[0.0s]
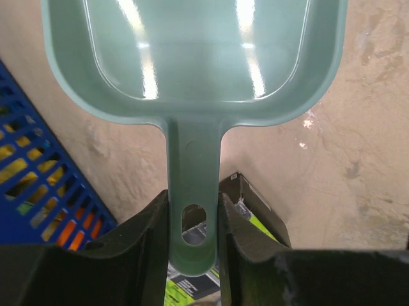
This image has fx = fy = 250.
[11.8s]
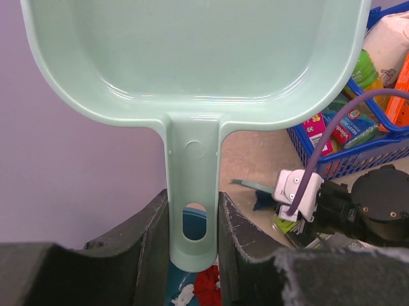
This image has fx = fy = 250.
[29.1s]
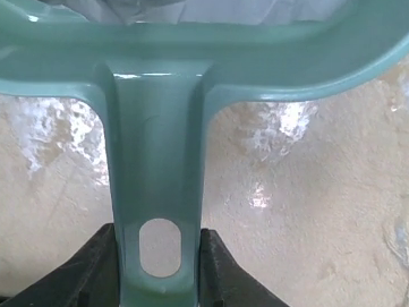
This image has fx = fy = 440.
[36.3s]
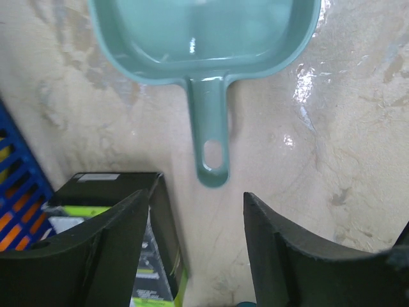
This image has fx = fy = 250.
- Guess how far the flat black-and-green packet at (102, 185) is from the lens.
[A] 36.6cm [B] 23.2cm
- B
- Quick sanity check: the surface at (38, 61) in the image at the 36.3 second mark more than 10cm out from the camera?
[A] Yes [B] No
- A
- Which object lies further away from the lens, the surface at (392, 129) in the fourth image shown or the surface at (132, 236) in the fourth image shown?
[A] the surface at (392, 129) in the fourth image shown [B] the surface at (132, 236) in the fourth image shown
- A
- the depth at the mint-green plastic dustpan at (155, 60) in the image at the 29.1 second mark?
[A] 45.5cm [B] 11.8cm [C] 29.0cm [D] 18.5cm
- B
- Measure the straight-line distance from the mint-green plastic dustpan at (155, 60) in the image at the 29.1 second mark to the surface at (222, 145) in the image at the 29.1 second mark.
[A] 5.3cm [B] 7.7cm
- A
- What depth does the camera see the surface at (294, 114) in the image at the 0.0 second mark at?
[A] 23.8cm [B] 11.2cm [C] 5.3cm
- B
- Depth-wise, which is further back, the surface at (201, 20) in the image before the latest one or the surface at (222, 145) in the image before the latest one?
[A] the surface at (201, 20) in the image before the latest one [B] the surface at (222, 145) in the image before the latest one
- B
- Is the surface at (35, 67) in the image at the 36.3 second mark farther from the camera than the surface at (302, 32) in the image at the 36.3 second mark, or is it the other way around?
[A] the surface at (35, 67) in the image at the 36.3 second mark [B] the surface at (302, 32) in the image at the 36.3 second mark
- A
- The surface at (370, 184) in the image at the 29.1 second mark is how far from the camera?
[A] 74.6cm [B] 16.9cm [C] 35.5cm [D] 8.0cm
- B
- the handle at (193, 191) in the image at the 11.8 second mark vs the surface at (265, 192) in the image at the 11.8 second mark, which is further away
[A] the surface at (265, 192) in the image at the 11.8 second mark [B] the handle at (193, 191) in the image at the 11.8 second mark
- A
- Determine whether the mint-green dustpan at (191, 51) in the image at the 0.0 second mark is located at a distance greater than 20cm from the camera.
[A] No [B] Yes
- A
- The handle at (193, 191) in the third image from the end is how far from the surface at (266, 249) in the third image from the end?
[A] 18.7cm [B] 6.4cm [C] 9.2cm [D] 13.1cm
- B
